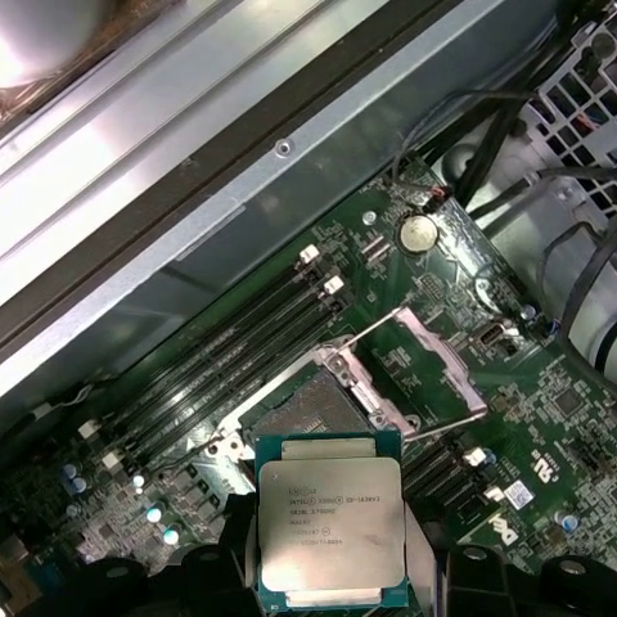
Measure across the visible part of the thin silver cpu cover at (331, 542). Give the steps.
Physical size: about 3.6 cm
Endpoints: (329, 459), (333, 588)
Size in pixels = sqrt((333 - 329)^2 + (588 - 459)^2) = 129 px
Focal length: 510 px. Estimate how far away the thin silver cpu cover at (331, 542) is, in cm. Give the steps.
Distance from the camera = focal length * physical size / size in pixels = 510 * 3.6 / 129 = 14.2 cm
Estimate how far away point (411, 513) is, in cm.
13.0
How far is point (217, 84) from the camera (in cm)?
30.4
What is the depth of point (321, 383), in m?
0.275
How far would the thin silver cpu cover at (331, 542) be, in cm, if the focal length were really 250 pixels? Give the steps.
Distance from the camera = focal length * physical size / size in pixels = 250 * 3.6 / 129 = 7.0 cm
